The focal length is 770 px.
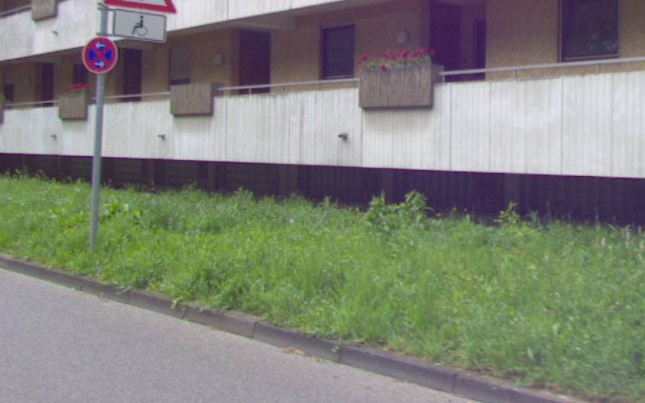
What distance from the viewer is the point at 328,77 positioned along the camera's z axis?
1550cm

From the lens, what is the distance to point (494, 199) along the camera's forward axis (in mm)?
12464

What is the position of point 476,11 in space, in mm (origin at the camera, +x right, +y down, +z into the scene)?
(2856, -3422, 13846)

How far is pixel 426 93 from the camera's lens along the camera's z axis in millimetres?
11167

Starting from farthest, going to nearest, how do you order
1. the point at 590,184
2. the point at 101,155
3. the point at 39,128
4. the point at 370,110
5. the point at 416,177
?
the point at 39,128 > the point at 101,155 > the point at 416,177 > the point at 370,110 > the point at 590,184

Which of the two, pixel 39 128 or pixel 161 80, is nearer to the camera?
pixel 161 80

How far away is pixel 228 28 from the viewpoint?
708 inches

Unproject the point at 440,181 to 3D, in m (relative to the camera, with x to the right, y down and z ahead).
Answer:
(2.08, -0.32, 13.36)

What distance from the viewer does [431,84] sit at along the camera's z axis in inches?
438

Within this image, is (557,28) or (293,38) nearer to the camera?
(557,28)

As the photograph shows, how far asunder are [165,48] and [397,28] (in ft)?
27.6

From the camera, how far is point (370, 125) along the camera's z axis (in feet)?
40.2

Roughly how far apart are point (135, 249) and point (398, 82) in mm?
4623

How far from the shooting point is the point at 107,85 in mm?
22921

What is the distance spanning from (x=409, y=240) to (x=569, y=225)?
11.7ft

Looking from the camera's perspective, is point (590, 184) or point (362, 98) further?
point (362, 98)

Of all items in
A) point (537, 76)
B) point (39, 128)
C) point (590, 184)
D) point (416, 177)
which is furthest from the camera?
point (39, 128)

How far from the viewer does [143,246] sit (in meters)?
9.12

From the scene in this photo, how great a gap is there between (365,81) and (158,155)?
687 cm

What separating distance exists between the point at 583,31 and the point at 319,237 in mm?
6490

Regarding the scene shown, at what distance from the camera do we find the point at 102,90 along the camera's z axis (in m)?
23.1

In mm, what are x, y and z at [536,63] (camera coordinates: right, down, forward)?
(3305, -2070, 11461)

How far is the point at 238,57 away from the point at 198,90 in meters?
2.46
